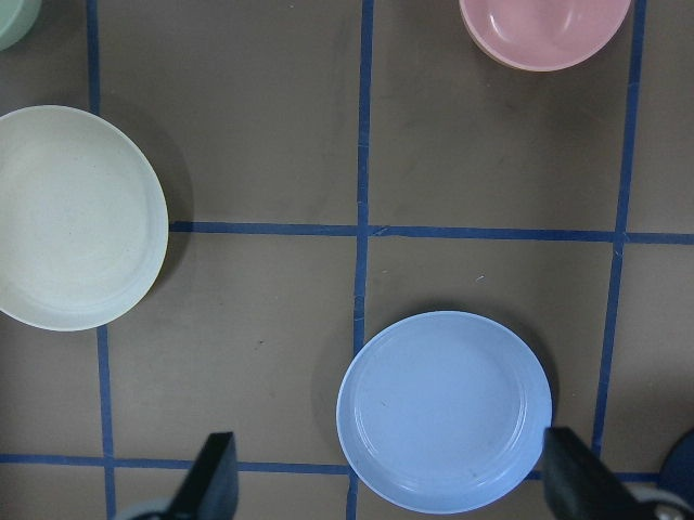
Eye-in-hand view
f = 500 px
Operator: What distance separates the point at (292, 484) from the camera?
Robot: About 19.9 inches
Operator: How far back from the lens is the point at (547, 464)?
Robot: About 5.7 inches
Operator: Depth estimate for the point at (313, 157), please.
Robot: About 18.0 inches
